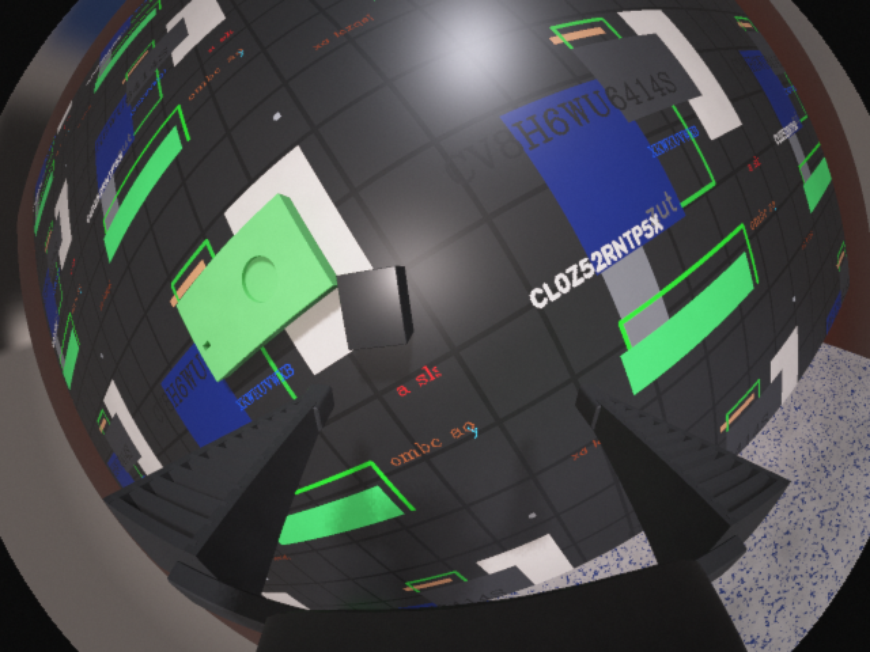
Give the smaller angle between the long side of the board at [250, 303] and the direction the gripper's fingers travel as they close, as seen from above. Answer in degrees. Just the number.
33
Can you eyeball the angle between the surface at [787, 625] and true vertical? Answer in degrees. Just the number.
0
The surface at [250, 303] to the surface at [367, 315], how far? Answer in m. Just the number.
0.082
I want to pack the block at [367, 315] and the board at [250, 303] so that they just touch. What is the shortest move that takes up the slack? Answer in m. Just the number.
0.008
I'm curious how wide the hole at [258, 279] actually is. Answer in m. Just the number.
0.028
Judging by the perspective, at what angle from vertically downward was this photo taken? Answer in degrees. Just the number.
11
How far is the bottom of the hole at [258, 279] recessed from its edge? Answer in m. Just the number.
0.004
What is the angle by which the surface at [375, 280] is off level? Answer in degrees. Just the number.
0
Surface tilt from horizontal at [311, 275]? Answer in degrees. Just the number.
0
